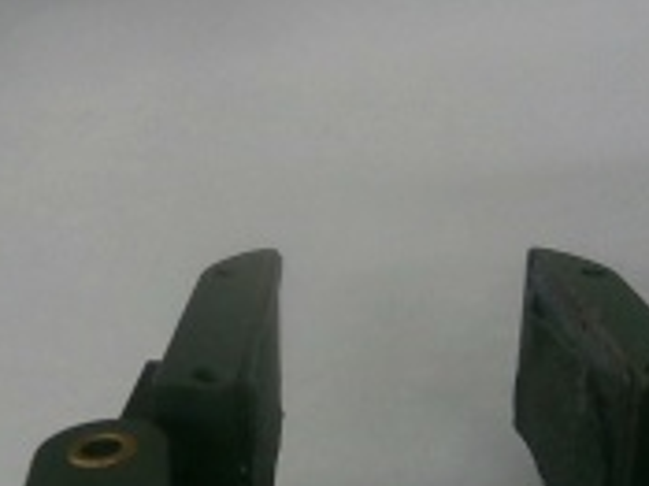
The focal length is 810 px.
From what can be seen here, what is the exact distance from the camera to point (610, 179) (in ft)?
0.458

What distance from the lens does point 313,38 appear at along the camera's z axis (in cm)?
19.6

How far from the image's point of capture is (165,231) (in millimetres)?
176

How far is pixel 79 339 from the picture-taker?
167 millimetres

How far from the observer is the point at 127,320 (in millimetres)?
165

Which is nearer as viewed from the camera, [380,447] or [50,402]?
[380,447]

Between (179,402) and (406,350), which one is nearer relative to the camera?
(179,402)

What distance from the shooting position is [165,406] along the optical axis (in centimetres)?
7.3

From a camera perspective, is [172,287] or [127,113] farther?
[127,113]

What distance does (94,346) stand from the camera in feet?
0.540

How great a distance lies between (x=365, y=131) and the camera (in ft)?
0.556

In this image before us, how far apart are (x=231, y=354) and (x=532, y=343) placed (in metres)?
0.037

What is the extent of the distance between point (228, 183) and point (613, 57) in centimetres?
8.3

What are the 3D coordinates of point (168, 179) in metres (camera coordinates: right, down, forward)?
(-0.036, -0.014, 0.186)

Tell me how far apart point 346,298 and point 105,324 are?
0.054m

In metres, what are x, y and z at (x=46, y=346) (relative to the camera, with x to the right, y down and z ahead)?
(-0.059, 0.022, 0.170)

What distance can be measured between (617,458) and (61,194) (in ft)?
0.519

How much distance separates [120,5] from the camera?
241mm

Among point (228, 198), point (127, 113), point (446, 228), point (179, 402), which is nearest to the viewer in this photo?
point (179, 402)

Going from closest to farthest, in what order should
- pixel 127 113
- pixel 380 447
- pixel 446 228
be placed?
pixel 380 447
pixel 446 228
pixel 127 113

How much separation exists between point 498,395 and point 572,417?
0.139ft

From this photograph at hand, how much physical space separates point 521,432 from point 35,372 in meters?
0.101

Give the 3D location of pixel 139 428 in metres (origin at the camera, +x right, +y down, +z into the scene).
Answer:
(-0.017, 0.017, 0.072)
